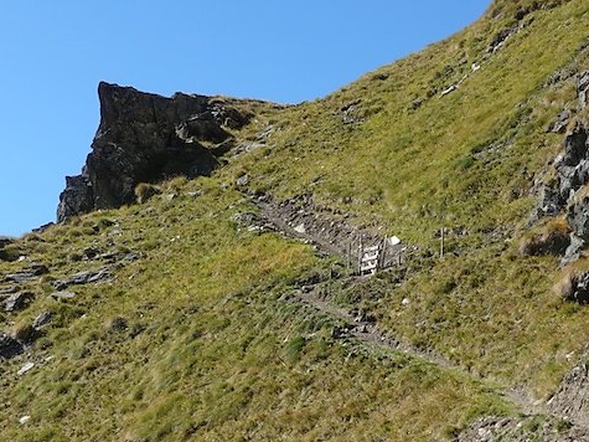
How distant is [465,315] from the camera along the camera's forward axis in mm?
29841

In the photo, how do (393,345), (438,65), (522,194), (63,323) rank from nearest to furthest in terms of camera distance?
(393,345) → (522,194) → (63,323) → (438,65)

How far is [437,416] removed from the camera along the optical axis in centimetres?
2243

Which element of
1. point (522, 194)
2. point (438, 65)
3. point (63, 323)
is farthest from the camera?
point (438, 65)

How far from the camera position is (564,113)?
43382mm

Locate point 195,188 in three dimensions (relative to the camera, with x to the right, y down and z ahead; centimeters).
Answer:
(-817, -266, 6667)

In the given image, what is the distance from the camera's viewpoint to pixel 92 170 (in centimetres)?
7266

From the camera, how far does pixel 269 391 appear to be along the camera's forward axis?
29900 mm

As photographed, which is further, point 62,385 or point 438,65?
point 438,65

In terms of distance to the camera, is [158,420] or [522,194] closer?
[158,420]

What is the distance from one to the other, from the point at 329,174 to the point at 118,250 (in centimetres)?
1581

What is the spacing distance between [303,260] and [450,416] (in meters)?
21.7

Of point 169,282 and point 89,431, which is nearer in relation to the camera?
point 89,431

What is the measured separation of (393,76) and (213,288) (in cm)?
4277

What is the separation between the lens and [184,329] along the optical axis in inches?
1573

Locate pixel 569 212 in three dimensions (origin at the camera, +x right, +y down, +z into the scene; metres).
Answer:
(9.91, -0.26, 30.19)

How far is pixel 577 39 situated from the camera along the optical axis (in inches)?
2121

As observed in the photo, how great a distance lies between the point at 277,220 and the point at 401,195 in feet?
34.5

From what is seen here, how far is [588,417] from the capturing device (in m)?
18.5

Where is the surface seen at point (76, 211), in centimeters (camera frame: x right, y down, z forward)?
(-1951, -81, 7192)

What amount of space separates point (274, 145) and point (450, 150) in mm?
25294

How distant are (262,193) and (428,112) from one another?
43.7ft

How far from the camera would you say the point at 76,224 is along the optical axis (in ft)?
220
